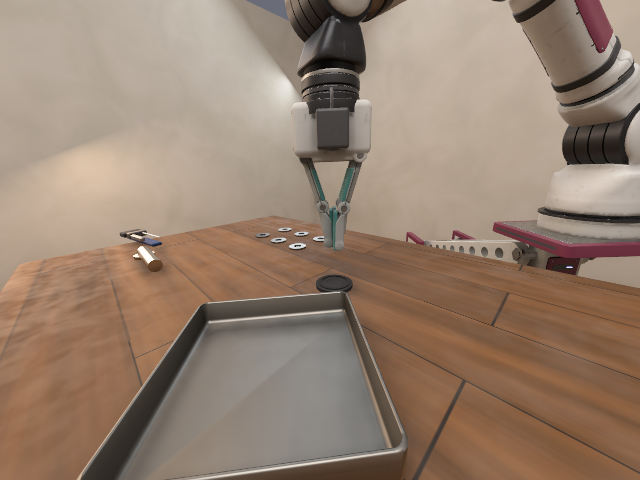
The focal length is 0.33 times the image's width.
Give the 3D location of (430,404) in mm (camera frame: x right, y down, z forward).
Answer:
(78, 116, 166)

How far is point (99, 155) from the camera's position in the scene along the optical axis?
5.362 feet

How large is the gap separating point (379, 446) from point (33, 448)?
8.48 inches

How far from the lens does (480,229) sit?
6.040 feet

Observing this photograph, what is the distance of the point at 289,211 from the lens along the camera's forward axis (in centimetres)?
286.3

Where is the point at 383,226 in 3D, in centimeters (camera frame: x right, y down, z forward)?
(65.9, -14.0, 245.7)

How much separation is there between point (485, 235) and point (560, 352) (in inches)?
76.53

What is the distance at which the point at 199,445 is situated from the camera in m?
0.143

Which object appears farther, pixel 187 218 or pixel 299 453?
pixel 187 218

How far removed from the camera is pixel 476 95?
1.670 metres

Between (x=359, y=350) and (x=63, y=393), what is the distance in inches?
9.37

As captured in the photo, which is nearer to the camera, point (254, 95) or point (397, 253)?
point (397, 253)

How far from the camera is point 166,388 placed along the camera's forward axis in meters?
0.179

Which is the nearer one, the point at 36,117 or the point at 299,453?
the point at 299,453

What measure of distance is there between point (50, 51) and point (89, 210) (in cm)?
94.7

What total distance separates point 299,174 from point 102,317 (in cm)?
273.0

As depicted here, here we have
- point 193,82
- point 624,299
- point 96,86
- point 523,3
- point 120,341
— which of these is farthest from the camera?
point 193,82

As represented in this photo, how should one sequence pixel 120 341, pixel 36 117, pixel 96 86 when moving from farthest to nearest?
1. pixel 96 86
2. pixel 36 117
3. pixel 120 341

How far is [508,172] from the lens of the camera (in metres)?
1.642

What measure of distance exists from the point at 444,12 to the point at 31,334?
2547 mm

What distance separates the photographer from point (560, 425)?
5.91 inches

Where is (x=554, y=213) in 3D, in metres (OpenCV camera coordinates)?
(0.517, -0.058, 0.522)

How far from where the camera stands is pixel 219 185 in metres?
2.233
